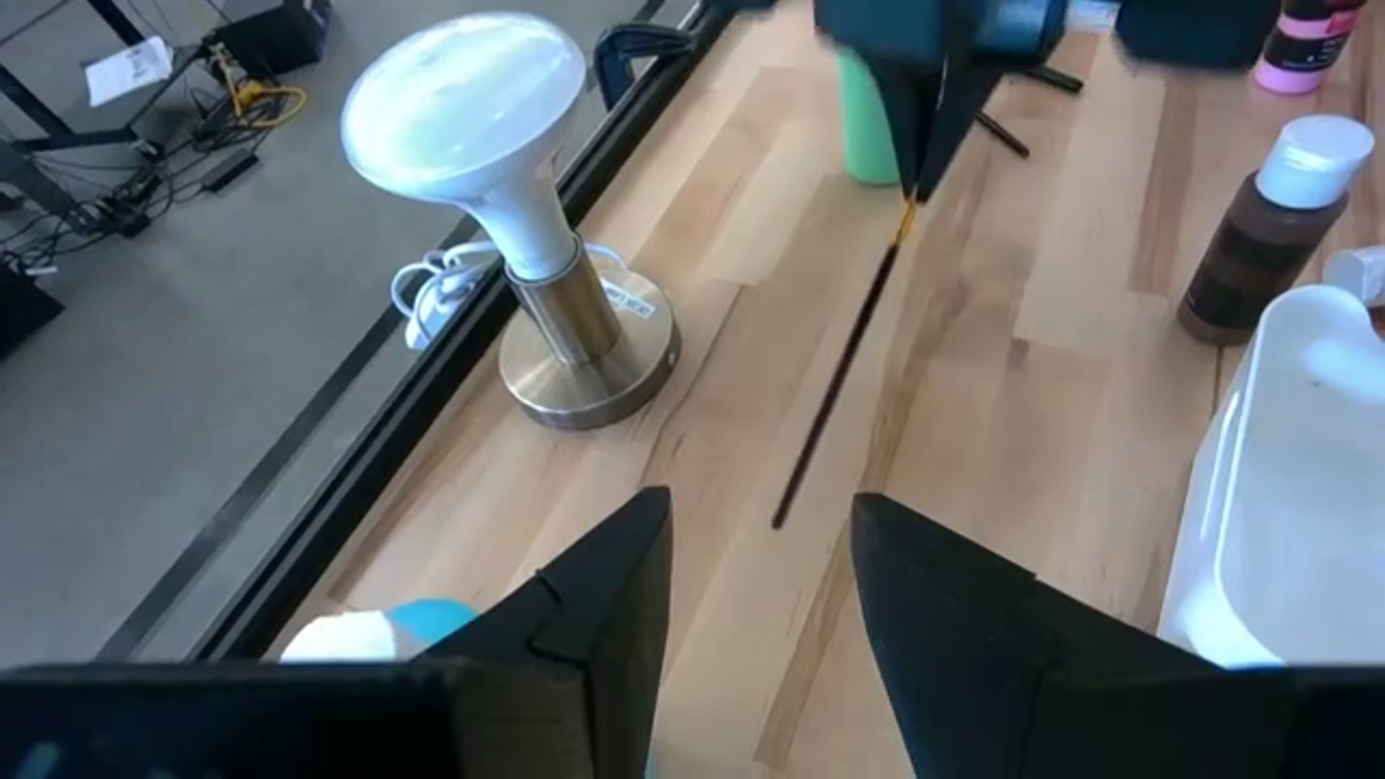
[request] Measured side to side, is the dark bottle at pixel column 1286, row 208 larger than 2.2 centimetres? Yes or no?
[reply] yes
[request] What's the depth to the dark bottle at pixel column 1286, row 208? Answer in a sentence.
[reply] The dark bottle at pixel column 1286, row 208 appears at a camera distance of 257 millimetres.
